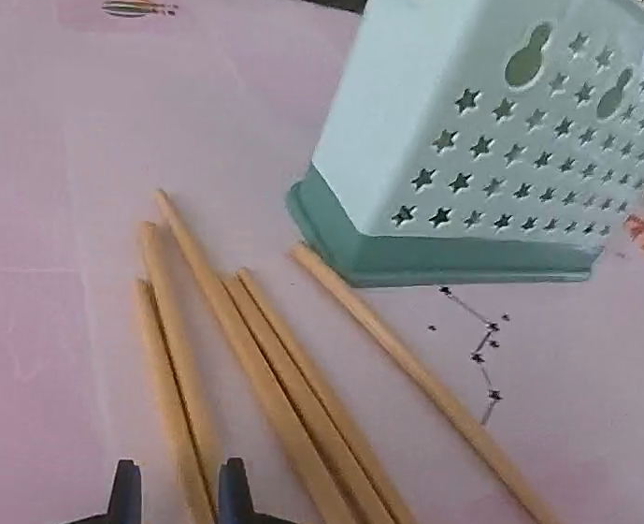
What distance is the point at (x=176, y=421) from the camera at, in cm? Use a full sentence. Judging by eye, the point at (x=176, y=421) is 14.9 centimeters from the camera.
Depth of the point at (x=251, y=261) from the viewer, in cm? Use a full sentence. In camera coordinates, the point at (x=251, y=261) has a depth of 21.1 centimeters.
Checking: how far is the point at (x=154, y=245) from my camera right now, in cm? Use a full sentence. The camera sees the point at (x=154, y=245) at a depth of 19.6 centimeters.
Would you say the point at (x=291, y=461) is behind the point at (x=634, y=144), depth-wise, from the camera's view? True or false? false
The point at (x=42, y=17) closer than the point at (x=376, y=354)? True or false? false
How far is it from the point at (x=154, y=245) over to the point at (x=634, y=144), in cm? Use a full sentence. The actual distance between the point at (x=154, y=245) and the point at (x=634, y=144) is close to 21.6 centimeters.
